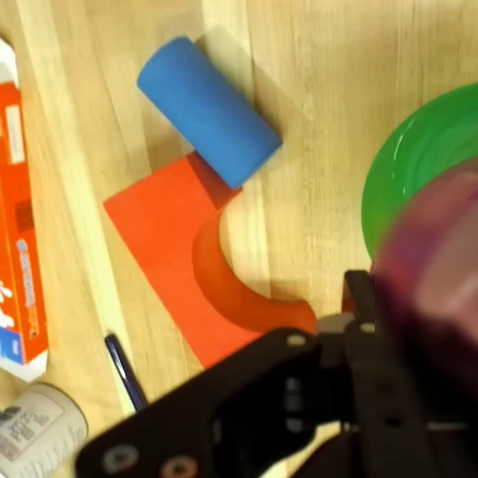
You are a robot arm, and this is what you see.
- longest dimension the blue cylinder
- 0.079 m.
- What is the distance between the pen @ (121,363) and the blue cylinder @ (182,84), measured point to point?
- 0.266 m.
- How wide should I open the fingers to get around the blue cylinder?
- 0.037 m.
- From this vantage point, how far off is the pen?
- 0.439 m.
